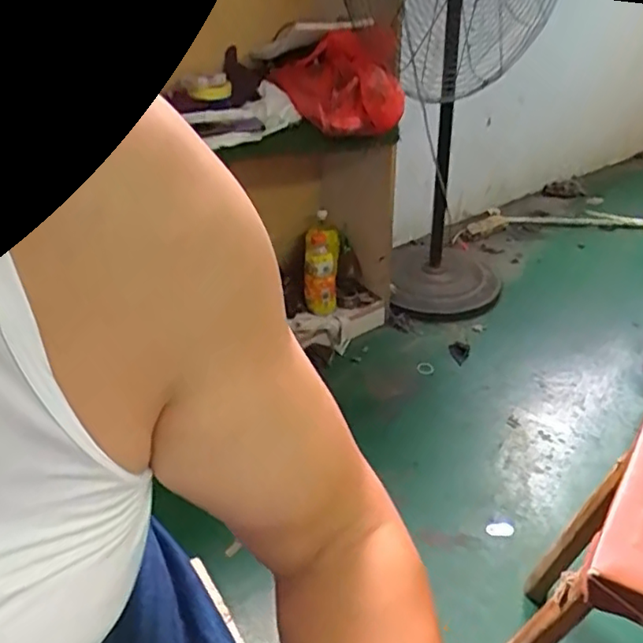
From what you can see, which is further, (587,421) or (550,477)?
(587,421)

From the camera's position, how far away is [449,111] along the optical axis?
1.76m

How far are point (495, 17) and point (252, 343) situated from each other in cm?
163.1

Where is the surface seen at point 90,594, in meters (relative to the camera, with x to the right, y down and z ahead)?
(-0.094, 0.111, 0.256)

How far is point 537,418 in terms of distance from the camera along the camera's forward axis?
60.01 inches

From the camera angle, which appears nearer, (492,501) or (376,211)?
(492,501)

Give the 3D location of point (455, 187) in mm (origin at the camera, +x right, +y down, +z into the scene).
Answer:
(514, -517, 2419)

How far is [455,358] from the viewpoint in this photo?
1.67 metres

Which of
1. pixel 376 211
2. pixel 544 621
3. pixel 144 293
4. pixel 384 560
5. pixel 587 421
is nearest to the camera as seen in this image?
pixel 144 293

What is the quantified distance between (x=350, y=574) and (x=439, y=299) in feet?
5.54

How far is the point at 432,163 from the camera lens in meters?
1.85

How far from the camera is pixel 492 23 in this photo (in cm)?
162.3

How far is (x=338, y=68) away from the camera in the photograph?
4.415 feet

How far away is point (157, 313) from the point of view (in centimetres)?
24.3

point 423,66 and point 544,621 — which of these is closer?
point 544,621

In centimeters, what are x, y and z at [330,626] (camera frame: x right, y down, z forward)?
(0.5, 16.1, 33.2)

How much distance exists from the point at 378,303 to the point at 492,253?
76.5 centimetres

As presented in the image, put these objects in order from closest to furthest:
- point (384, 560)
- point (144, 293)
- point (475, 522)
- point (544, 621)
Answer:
point (144, 293) → point (384, 560) → point (544, 621) → point (475, 522)

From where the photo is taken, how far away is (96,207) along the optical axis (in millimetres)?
217

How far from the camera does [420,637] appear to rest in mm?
332

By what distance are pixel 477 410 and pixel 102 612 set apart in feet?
4.58

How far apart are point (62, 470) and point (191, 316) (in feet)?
0.24

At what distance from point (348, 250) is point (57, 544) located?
1.68m
